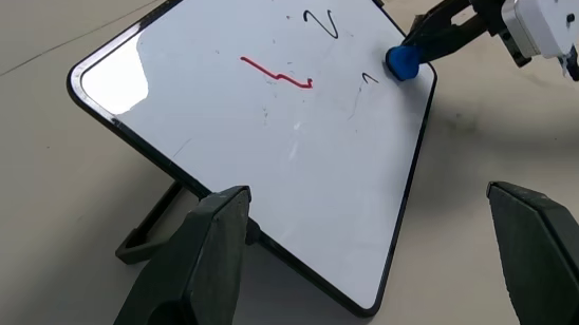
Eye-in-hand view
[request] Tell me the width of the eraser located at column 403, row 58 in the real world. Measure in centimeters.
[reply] ~3.2 cm
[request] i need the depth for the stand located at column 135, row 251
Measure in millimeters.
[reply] ~267 mm
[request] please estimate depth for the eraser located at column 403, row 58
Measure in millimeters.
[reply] ~377 mm
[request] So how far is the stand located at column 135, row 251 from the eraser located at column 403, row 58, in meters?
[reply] ~0.268 m
